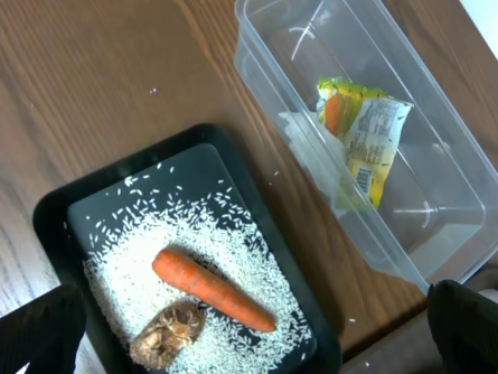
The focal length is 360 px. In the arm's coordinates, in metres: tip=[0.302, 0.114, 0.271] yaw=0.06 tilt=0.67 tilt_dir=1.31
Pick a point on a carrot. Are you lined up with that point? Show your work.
Carrot: at (177, 269)
Going straight down, the gripper lands at: (187, 252)
Error right in the picture ~ -0.010 m
Error up in the picture ~ -0.013 m
Picture right, in the arm's axes = (cos(yaw), sin(yaw)) = (cos(0.06), sin(0.06)) = (0.998, 0.060)
Picture up, in the arm's axes = (-sin(yaw), cos(yaw)) = (-0.060, 0.998)
Move = error right * picture right + error up * picture up = -0.010 * (0.998, 0.060) + (-0.013) * (-0.060, 0.998) = (-0.009, -0.014) m
New position = tip + move = (0.302, 0.114) + (-0.009, -0.014) = (0.293, 0.100) m
Distance to move = sqrt((-0.009)**2 + (-0.014)**2) = 0.017 m
Lined up (within 0.02 m)? 0.017 < 0.02, so yes
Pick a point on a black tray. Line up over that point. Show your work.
Black tray: at (67, 250)
Going straight down, the gripper lands at: (187, 252)
Error right in the picture ~ -0.110 m
Error up in the picture ~ 0.003 m
Picture right, in the arm's axes = (cos(yaw), sin(yaw)) = (cos(0.06), sin(0.06)) = (0.998, 0.060)
Picture up, in the arm's axes = (-sin(yaw), cos(yaw)) = (-0.060, 0.998)
Move = error right * picture right + error up * picture up = -0.110 * (0.998, 0.060) + 0.003 * (-0.060, 0.998) = (-0.110, -0.004) m
New position = tip + move = (0.302, 0.114) + (-0.110, -0.004) = (0.192, 0.110) m
Distance to move = sqrt((-0.110)**2 + (-0.004)**2) = 0.110 m
Lined up already (within 0.02 m)? 0.110 >= 0.02, so no
